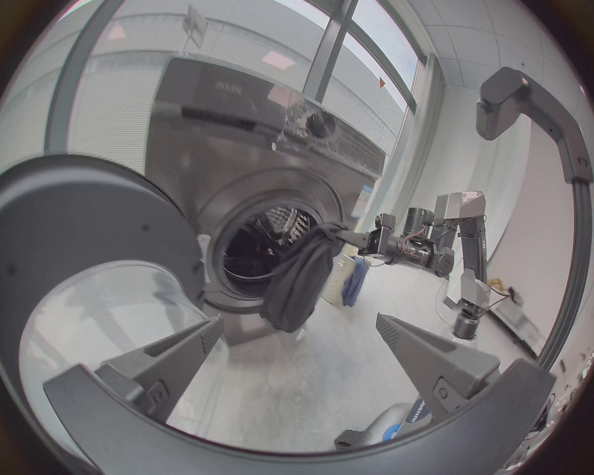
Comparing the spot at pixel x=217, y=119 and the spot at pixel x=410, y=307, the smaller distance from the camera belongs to the spot at pixel x=217, y=119.
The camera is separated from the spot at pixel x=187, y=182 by 0.220 m.
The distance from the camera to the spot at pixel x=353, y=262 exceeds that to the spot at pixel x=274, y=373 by 0.338 m.
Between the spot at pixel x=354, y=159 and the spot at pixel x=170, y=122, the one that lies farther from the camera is the spot at pixel x=354, y=159.
